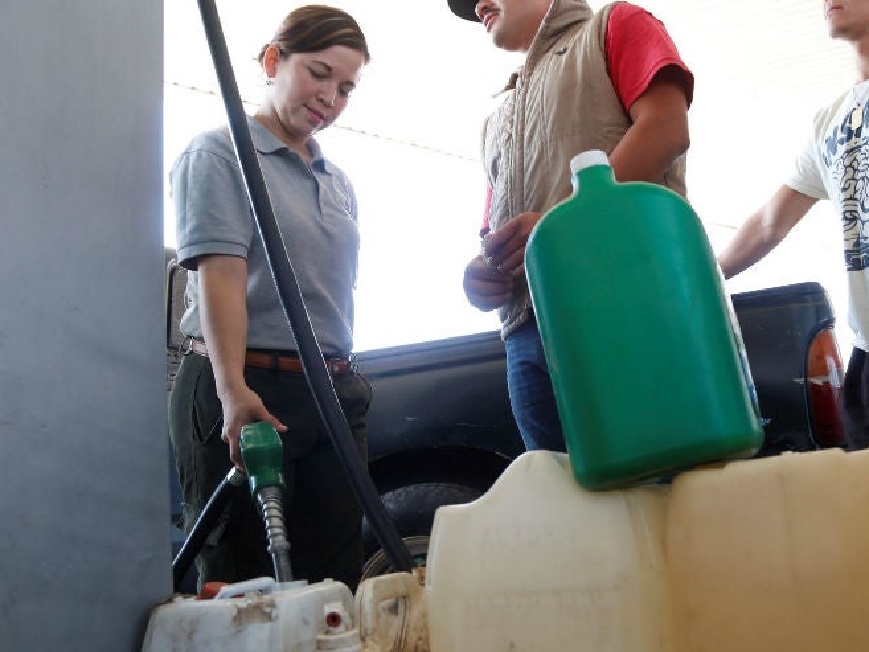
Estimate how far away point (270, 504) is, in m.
1.403
